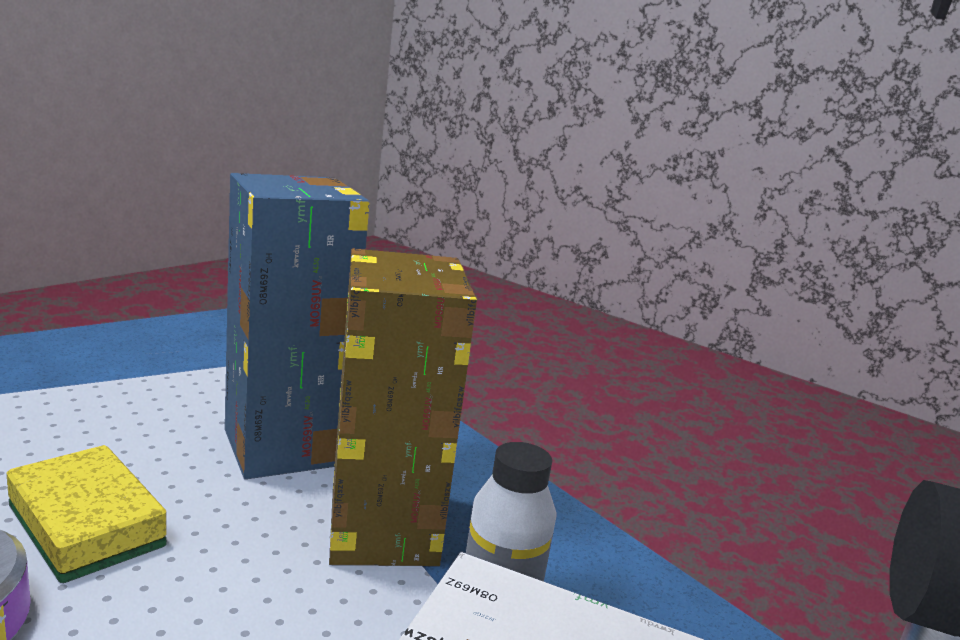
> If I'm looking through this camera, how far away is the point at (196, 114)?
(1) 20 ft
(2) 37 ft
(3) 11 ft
3
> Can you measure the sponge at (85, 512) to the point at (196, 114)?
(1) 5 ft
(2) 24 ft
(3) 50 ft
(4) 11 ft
4
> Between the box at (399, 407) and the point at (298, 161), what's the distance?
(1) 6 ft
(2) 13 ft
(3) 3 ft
2
